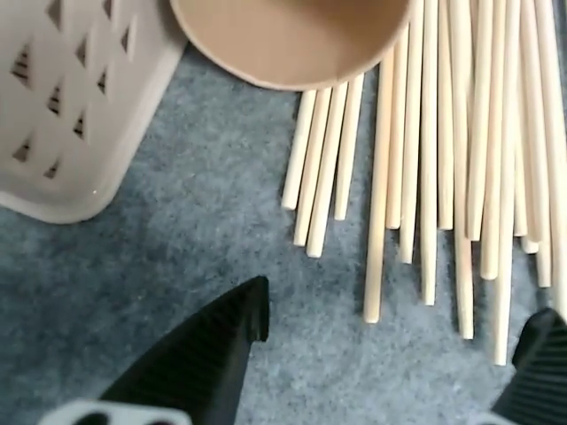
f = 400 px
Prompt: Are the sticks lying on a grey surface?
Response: Yes, the sticks are lying on a grey surface.

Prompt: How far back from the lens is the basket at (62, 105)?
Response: 10.7 cm

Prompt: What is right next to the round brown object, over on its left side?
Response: A pale container with holes

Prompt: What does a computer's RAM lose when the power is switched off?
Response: The data stored in it

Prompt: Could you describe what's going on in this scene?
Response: Many thin, light wooden sticks lie on a mottled grey surface, with a few set apart from the main bunch. A round tan object sits at the top, beside a pale container with small cut-out holes. Dark gripper fingers reach in from the bottom of the view.

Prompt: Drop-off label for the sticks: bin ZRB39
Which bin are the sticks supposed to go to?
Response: Bin ZRB39

